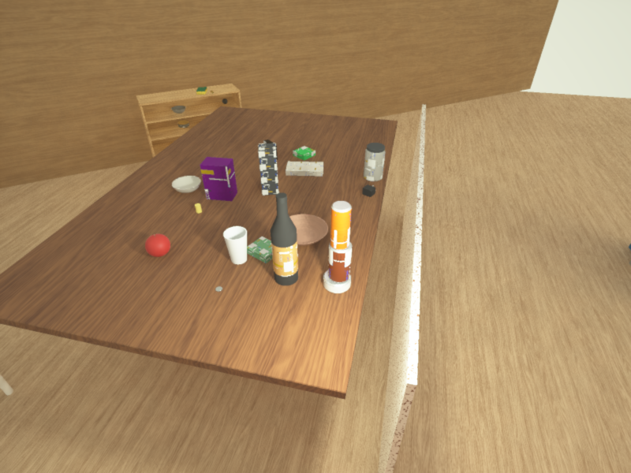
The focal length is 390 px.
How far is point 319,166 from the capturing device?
5.865 feet

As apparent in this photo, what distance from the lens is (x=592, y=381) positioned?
171.4 centimetres

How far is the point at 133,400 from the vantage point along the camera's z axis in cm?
164.4

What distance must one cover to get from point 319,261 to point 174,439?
933mm

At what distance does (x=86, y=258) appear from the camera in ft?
4.278

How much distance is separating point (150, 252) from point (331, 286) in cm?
60.9

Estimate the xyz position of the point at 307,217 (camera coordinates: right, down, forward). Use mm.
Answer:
(-31, -72, 1447)

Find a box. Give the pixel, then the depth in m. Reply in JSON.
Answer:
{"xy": [218, 178], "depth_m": 1.536}

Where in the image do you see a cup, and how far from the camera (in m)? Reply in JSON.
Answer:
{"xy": [237, 245], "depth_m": 1.221}

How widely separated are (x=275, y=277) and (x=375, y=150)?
75.6 centimetres

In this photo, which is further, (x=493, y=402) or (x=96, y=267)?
(x=493, y=402)

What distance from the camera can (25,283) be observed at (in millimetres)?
1206

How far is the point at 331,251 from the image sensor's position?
43.17 inches

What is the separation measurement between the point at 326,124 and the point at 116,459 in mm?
1894

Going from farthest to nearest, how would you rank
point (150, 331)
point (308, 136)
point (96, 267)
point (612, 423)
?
point (308, 136) → point (612, 423) → point (96, 267) → point (150, 331)

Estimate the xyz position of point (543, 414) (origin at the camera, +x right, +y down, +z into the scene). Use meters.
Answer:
(0.938, 0.731, 1.593)

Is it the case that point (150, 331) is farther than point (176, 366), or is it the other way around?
point (176, 366)

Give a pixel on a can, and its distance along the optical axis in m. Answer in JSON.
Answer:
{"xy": [339, 263], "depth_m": 1.108}

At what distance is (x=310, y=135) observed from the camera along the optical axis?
2141 millimetres

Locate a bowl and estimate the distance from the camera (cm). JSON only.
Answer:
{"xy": [186, 184], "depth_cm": 169.4}

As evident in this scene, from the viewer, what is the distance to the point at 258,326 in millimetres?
1069
